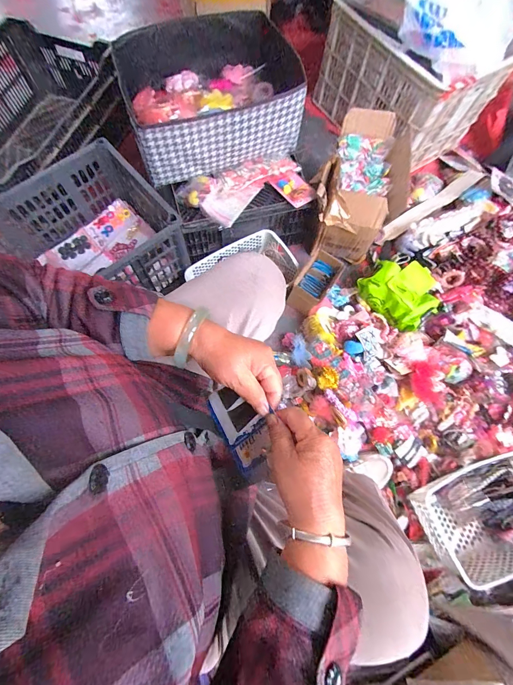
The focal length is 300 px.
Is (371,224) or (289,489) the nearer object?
(289,489)

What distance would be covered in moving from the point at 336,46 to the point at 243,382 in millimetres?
1219

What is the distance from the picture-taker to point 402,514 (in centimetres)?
76.0

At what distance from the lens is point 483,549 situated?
2.526 feet

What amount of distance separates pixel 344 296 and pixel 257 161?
18.15 inches

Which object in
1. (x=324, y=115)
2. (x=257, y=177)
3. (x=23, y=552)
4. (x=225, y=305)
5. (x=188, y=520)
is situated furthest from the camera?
(x=324, y=115)

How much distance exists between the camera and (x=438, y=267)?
0.960 metres

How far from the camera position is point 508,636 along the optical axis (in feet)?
1.797

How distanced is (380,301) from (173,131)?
2.222 feet

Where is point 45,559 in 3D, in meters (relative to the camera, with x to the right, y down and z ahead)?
(-0.114, 0.117, 0.159)

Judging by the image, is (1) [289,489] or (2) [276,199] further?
(2) [276,199]

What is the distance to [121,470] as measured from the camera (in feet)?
0.692

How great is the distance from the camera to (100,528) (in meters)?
0.185

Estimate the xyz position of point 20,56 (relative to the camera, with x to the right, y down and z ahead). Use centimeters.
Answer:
(-95.7, -115.2, 115.3)

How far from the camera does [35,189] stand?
2.435ft

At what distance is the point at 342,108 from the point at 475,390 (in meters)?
1.056

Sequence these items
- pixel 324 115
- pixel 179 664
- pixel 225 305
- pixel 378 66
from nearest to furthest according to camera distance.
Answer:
1. pixel 179 664
2. pixel 225 305
3. pixel 378 66
4. pixel 324 115

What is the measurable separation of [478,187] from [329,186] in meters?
0.527

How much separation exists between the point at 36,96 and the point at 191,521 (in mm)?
1759

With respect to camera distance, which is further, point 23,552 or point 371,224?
point 371,224

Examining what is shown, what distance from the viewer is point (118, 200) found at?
34.95 inches

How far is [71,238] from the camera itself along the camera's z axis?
2.860ft

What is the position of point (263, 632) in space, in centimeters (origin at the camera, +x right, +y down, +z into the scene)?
(0.4, 22.6, 24.1)
